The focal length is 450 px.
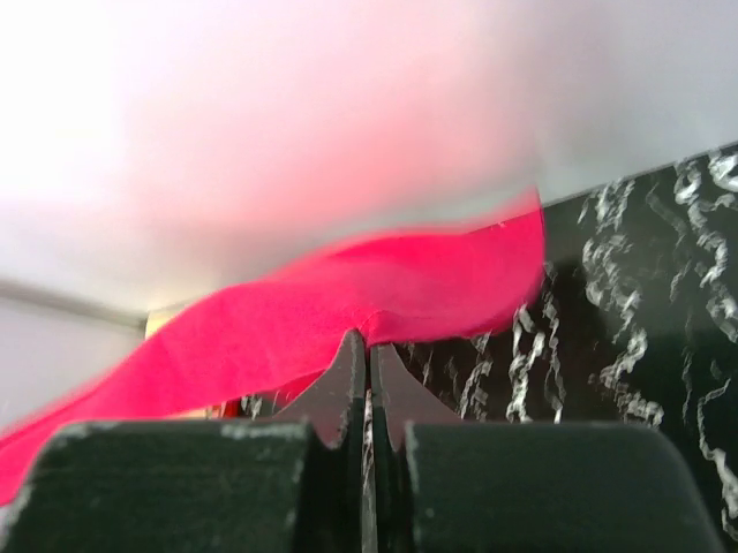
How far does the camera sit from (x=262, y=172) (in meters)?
0.52

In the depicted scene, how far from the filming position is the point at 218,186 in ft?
1.78

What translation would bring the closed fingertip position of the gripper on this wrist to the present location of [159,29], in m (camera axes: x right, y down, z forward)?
(-0.166, -0.217, 0.201)

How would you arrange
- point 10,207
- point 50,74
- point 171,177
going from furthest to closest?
point 10,207
point 171,177
point 50,74

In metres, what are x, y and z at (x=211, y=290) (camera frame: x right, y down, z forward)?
(-0.308, 0.018, 0.856)

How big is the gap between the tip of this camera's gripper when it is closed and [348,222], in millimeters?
503

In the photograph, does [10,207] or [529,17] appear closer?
[529,17]

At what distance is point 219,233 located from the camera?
65.2cm

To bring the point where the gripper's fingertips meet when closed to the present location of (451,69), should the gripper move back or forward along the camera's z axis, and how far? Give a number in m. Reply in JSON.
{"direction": "forward", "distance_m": 0.249}

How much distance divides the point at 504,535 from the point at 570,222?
0.60 metres

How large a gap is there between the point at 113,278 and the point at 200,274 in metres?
0.15

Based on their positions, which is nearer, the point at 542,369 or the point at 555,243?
the point at 542,369

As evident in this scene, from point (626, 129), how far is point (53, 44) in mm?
543

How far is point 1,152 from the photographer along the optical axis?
473 mm

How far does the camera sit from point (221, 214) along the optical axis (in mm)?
605

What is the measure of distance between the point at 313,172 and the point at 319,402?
46.9cm

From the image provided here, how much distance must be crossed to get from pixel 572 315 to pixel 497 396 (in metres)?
0.14

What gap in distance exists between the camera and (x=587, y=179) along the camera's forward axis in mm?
561

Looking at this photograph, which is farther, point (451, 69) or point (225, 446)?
point (451, 69)

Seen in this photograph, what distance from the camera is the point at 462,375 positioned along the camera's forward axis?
0.59 m

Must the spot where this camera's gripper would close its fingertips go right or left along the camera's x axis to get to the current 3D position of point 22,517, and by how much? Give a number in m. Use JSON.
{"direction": "left", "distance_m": 0.022}

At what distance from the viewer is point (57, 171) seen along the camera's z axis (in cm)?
50.5

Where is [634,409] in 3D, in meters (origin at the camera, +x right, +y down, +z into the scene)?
(0.275, 0.135, 0.472)

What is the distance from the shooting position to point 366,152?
50.0cm

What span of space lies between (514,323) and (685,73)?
1.032 ft

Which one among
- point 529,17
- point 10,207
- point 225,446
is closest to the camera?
point 225,446

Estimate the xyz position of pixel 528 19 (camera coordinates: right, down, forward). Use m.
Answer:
(0.123, -0.209, 0.355)
